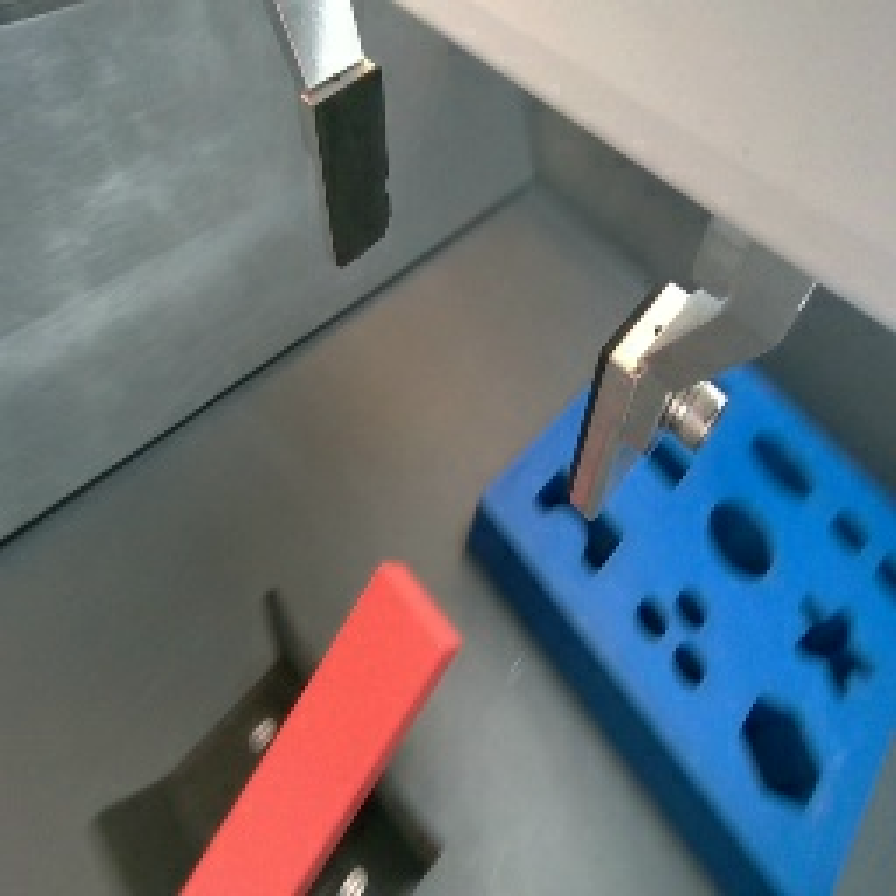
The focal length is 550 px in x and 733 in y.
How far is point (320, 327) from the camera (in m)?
0.446
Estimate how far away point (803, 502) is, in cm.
36.9
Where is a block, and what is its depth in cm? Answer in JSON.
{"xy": [397, 645], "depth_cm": 22.9}
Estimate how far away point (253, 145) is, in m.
0.404
